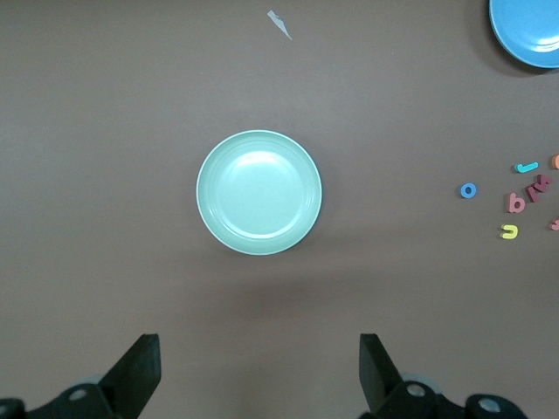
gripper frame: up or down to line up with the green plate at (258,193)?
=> Up
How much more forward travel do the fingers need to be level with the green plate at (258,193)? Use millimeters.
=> 394 millimeters
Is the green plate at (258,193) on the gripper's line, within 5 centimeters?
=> No
